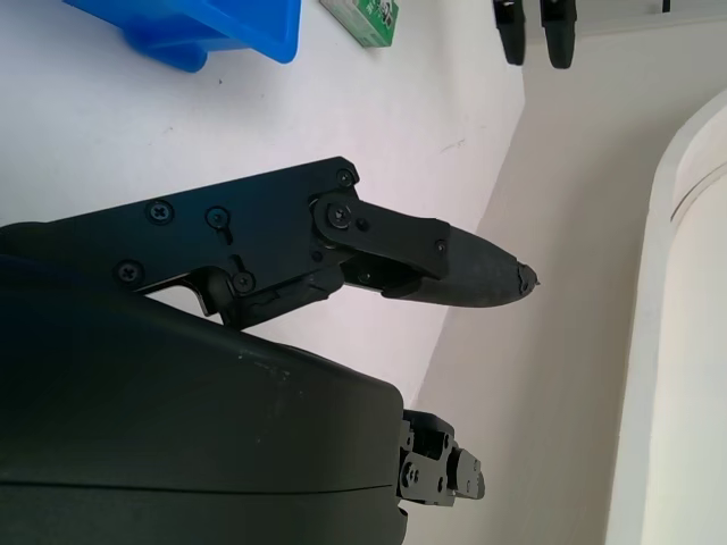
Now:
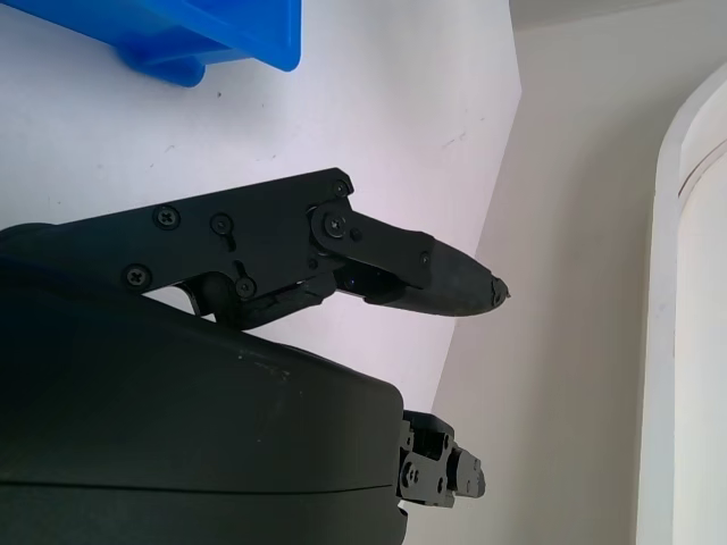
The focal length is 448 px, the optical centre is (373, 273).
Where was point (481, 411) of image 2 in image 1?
[464, 416]
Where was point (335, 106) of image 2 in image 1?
[334, 102]
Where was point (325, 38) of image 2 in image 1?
[328, 36]
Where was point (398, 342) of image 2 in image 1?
[383, 339]
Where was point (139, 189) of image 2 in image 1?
[135, 167]
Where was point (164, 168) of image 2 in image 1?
[161, 149]
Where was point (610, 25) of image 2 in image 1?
[617, 44]
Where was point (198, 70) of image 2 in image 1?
[200, 57]
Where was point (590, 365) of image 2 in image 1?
[574, 376]
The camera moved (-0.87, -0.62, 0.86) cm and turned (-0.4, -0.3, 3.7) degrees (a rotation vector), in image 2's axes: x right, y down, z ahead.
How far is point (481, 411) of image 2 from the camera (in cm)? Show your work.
Same point in image 1: (464, 416)
Lens distortion: small
Corrected for the turn = (464, 416) rotated by (0.4, 0.3, -3.7) degrees = (475, 406)
Shift in x = 475 − 481 = -6 px, too small to triangulate
Depth ≈ 80.2 cm
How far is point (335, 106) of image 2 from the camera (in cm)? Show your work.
Same point in image 1: (334, 102)
Lens distortion: small
Corrected for the turn = (334, 102) rotated by (0.4, 0.3, -3.7) degrees = (325, 101)
Shift in x = 325 − 335 = -10 px
Pixels from centre = 325 − 373 = -48 px
Depth = (focal length × move right − pixels from centre × move ahead) / shift = (448 × (-0.87) − (-48) × 0.86) / (-10) = (-389.76 − (-41.28)) / (-10) = -348.48 / (-10) = 34.8 cm
